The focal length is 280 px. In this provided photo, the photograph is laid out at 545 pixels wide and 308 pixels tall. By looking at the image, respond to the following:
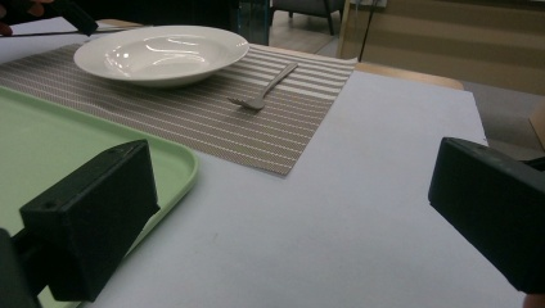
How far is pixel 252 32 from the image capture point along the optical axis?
185.9 centimetres

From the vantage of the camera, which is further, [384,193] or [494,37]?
[494,37]

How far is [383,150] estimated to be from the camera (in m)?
0.26

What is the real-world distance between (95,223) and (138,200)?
17mm

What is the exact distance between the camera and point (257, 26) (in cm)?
192.5

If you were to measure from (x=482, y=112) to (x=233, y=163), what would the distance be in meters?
2.16

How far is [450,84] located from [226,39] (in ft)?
1.17

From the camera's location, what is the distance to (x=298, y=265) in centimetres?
16.4

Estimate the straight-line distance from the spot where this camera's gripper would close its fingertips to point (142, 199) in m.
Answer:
0.06

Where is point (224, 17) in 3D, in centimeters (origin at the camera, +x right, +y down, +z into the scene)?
(-25.4, -74.3, 149.7)

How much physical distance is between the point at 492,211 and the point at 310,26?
3.79 meters

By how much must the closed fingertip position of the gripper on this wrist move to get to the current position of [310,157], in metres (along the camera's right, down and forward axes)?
(0.025, -0.006, 0.133)

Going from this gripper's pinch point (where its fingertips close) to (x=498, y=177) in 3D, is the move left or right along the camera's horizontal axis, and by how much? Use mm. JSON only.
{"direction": "right", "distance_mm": 47}

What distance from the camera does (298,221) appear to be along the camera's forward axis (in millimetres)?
190

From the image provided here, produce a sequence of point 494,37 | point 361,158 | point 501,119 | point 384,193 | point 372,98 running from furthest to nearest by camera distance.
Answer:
point 501,119 > point 494,37 > point 372,98 > point 361,158 > point 384,193

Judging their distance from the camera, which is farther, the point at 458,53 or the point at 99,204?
the point at 458,53

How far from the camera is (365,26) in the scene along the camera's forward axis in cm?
137.7

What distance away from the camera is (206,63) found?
39.4cm

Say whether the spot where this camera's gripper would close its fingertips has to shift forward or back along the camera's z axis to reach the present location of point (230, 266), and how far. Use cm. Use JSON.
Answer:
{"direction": "forward", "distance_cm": 5.0}

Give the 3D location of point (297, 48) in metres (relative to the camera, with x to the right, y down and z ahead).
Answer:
(0.260, -1.063, 2.766)

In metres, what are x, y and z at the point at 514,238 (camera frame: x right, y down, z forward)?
(0.057, 0.020, 0.065)

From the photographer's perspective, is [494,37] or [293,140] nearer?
[293,140]

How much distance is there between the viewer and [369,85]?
1.226 ft

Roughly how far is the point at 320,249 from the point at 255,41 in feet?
6.50

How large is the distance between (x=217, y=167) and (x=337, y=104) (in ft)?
0.55

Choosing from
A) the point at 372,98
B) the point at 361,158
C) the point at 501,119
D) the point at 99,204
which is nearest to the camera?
the point at 99,204

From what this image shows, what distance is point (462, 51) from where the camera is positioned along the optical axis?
4.236ft
